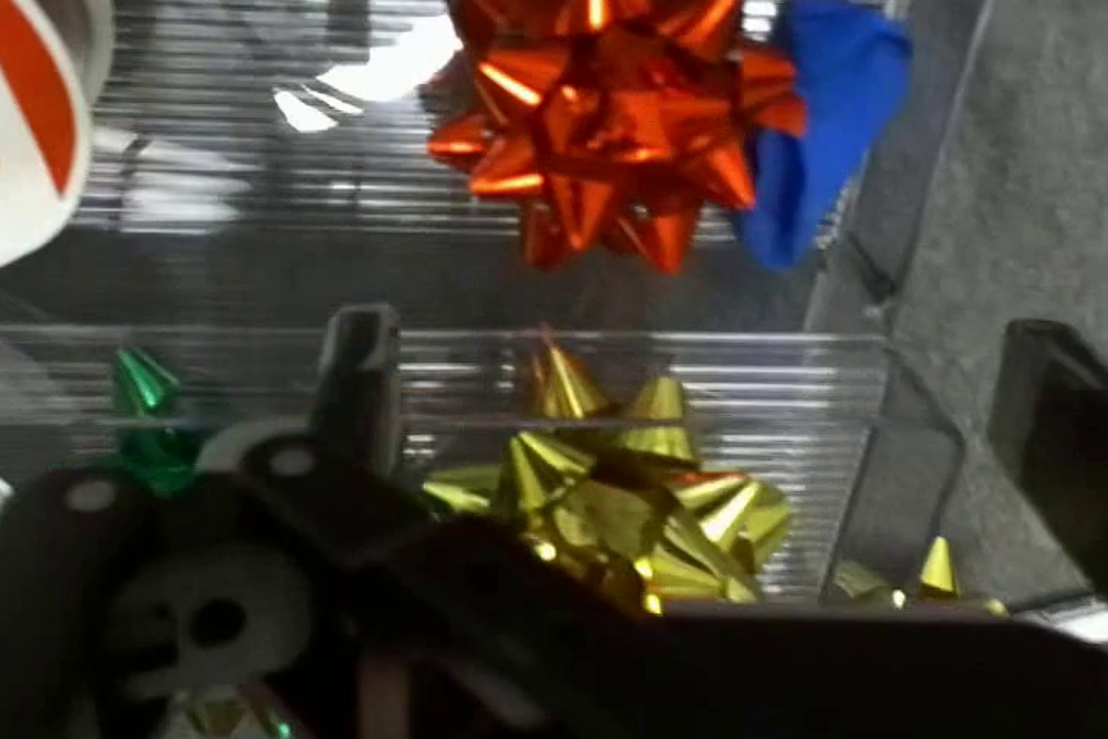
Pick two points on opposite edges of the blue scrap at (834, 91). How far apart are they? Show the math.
Real size ≈ 5.4 cm
Opposite edges: (797, 260), (854, 0)
Size in the image = √((854 − 797)² + (260 − 0)²) = 266 px
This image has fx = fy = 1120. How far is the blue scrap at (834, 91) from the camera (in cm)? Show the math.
Distance = focal length × real size / size in the image = 1120 × 5.4 / 266 = 22.7 cm
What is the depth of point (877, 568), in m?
0.30
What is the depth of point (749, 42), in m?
0.21
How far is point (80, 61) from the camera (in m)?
0.17
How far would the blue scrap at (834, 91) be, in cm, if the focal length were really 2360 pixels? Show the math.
Distance = focal length × real size / size in the image = 2360 × 5.4 / 266 = 47.9 cm
